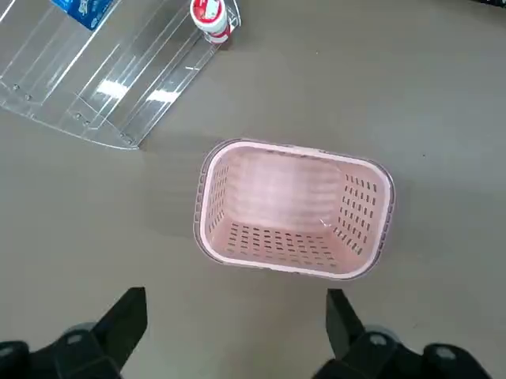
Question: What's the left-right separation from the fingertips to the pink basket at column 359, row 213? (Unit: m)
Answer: Probably 0.189 m right.

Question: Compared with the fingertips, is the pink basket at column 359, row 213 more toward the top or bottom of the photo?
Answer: The pink basket at column 359, row 213 is nearer the top of the photo than the fingertips.

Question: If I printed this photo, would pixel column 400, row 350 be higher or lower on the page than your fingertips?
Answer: In the photo, pixel column 400, row 350 appears lower than the fingertips.

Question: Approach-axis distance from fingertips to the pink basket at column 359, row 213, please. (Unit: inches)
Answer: Estimated 15.5 in.

